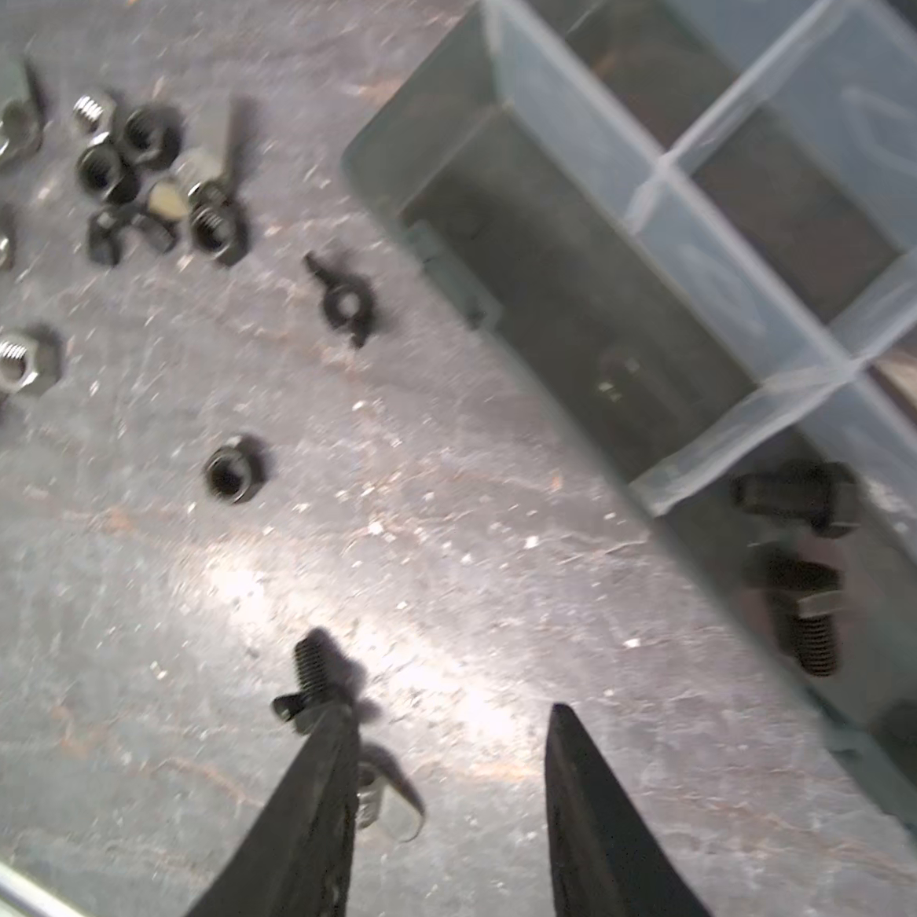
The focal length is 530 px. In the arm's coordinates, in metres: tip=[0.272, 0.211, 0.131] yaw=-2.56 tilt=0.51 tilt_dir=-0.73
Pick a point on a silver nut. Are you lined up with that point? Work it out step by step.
Silver nut: at (21, 357)
Spot straight below the gripper: (496, 591)
Offset right in the picture ≈ -0.215 m
Offset up in the picture ≈ 0.090 m
Picture right, in the arm's axes = (cos(yaw), sin(yaw)) = (cos(-2.56), sin(-2.56)) = (-0.836, -0.549)
Picture up, in the arm's axes = (-sin(yaw), cos(yaw)) = (0.549, -0.836)
Move = offset right × picture right + offset up × picture up = -0.215 × (-0.836, -0.549) + 0.090 × (0.549, -0.836) = (0.229, 0.043) m
Goal = tip + move = (0.272, 0.211) + (0.229, 0.043) = (0.501, 0.254) m
Length of the move = √(0.229² + 0.043²) = 0.233 m
Lined up (within 0.02 m)? 0.233 ≥ 0.02, so no
